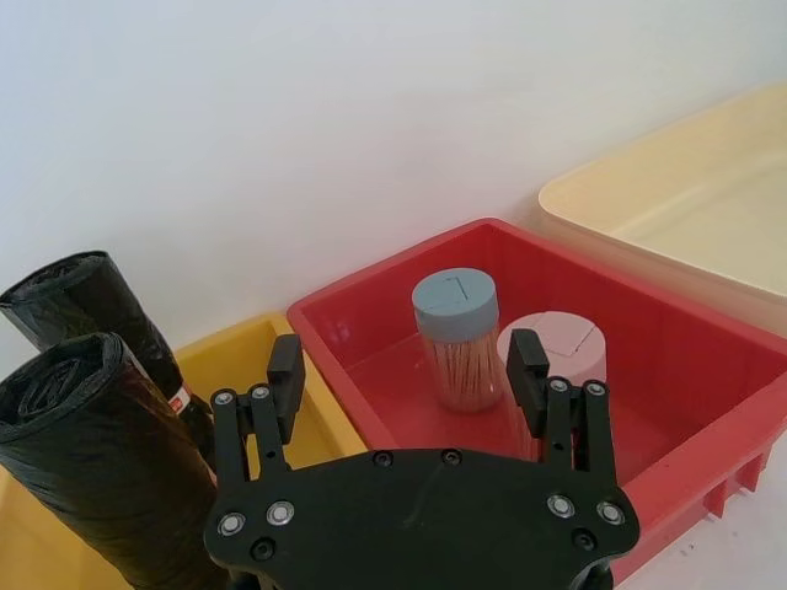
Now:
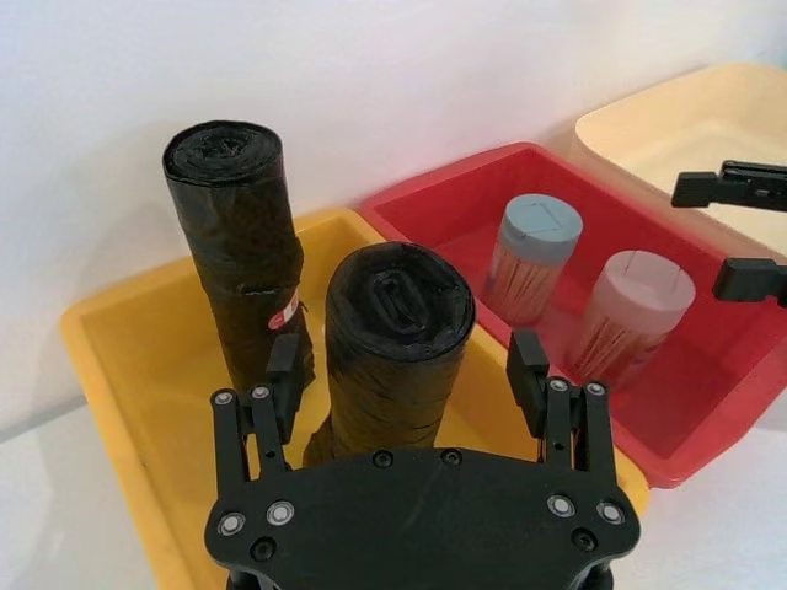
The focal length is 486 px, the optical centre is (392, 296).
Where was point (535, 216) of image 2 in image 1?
[444, 291]
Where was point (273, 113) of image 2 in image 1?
[172, 238]
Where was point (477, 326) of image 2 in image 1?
[344, 414]
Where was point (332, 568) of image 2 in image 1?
on the gripper
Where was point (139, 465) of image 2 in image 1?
out of view
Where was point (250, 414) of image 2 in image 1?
on the gripper
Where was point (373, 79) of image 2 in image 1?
[268, 192]
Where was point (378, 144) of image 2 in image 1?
[297, 248]
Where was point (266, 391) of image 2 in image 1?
on the gripper
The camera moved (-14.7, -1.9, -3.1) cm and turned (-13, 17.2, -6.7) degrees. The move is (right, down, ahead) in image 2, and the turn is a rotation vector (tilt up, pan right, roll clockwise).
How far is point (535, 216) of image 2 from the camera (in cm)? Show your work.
Same point in image 1: (444, 291)
Lens distortion: small
With the camera's turn undone = (444, 291) rotated by (13, -17.2, 6.7) degrees = (303, 175)
Shift in x = 303 - 535 = -232 px
Pixels from centre = 303 - 392 = -89 px
Depth = (focal length * move right - pixels from centre * move ahead) / shift = (486 * (-14.7) - (-89) * (-3.1)) / (-232) = (-7144.2 - 275.9) / (-232) = -7420.1 / (-232) = 32.0 cm
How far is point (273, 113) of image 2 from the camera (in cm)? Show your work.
Same point in image 1: (172, 238)
Lens distortion: small
With the camera's turn undone = (172, 238) rotated by (13, -17.2, 6.7) degrees = (-46, 49)
Shift in x = -46 - 273 = -319 px
Pixels from centre = -46 - 392 = -438 px
Depth = (focal length * move right - pixels from centre * move ahead) / shift = (486 * (-14.7) - (-438) * (-3.1)) / (-319) = (-7144.2 - 1357.8) / (-319) = -8502 / (-319) = 26.7 cm
